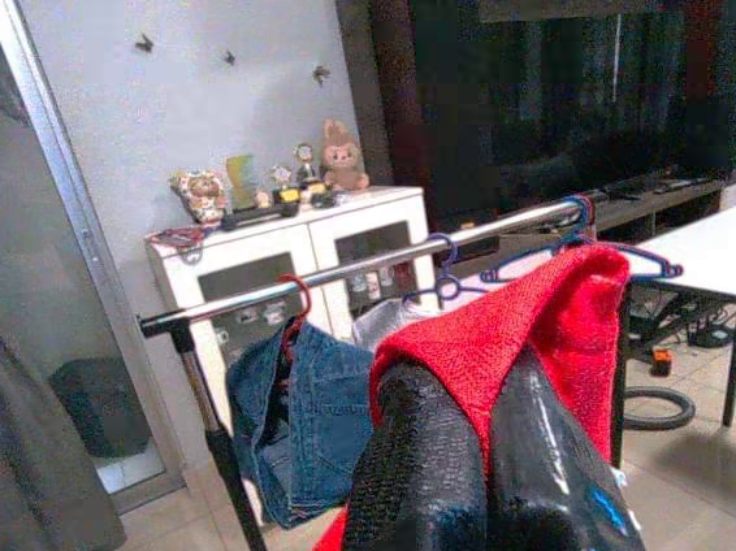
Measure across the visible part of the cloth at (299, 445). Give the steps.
Actual span ~ 25.6 cm
Edge pixels: (299, 330), (299, 523)
Span in pixels = 523 - 330 = 193 px
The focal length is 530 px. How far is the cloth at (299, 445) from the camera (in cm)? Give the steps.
Distance = focal length * actual span / span in pixels = 530 * 25.6 / 193 = 70.3 cm
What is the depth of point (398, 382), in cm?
7.3
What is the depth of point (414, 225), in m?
1.531
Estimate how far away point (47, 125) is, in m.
1.312
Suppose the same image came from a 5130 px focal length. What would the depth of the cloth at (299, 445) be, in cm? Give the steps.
Distance = focal length * actual span / span in pixels = 5130 * 25.6 / 193 = 680.5 cm
